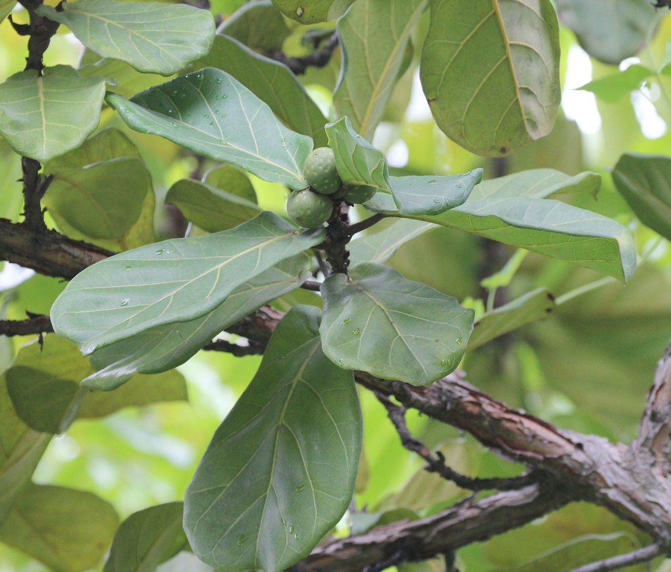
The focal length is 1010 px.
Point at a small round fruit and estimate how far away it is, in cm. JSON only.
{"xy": [308, 208], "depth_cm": 65.0}
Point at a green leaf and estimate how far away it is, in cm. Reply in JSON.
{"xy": [172, 281], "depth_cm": 60.5}
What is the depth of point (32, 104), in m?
0.65
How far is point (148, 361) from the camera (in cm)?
65.5
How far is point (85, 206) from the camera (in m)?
0.85
